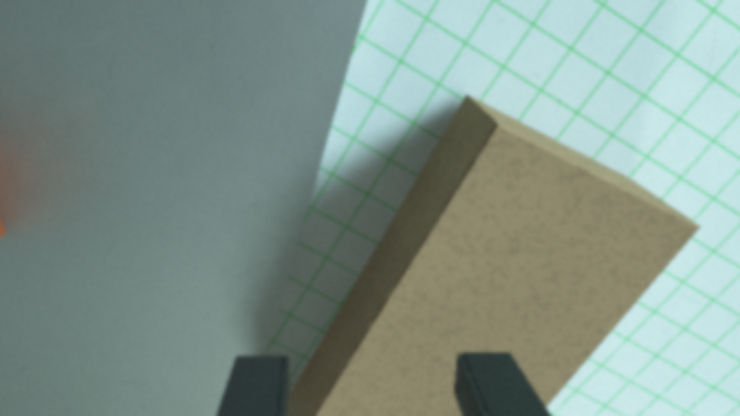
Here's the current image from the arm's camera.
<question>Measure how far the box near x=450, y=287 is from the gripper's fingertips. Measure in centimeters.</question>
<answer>7.4 centimeters</answer>
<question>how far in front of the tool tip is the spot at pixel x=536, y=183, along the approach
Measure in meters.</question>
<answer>0.063 meters</answer>
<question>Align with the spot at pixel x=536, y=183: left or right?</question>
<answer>right</answer>
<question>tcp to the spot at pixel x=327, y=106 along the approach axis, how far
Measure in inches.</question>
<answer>4.3 inches</answer>
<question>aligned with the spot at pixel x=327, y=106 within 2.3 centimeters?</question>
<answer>no</answer>
